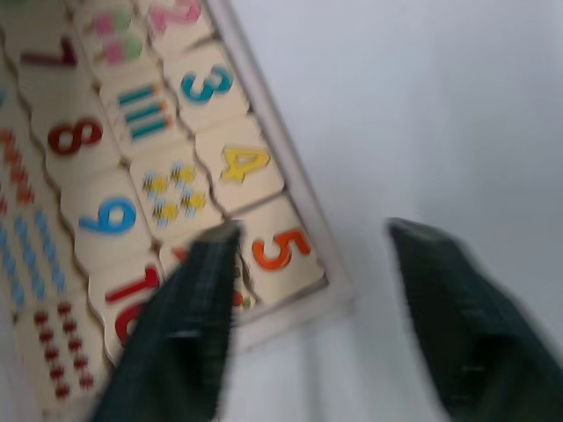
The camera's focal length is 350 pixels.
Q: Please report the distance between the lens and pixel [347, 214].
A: About 138 mm
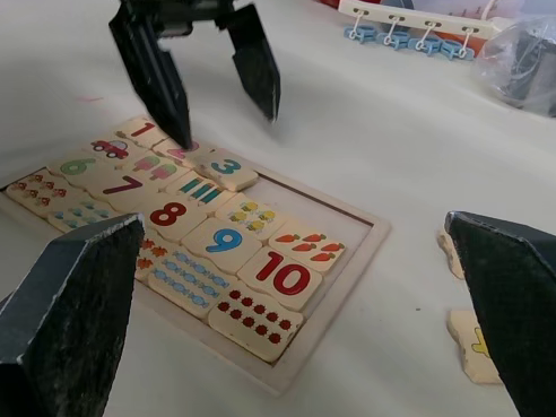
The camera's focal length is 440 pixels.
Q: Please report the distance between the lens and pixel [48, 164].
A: About 266 mm
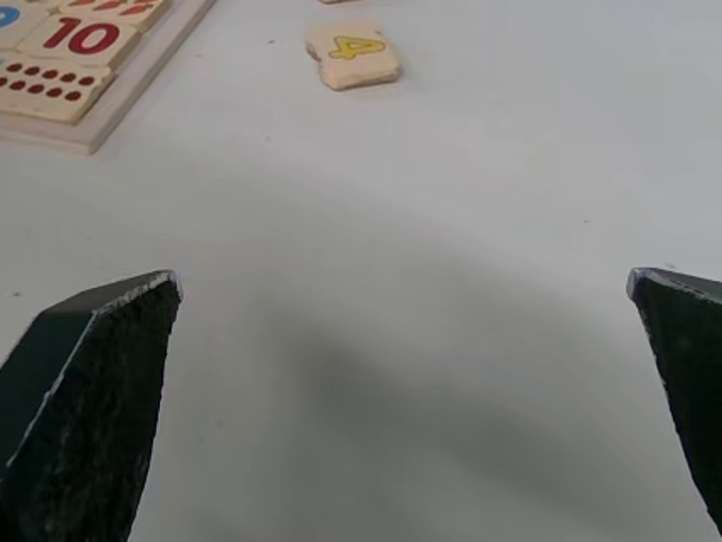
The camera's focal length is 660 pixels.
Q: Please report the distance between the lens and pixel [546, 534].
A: About 127 mm
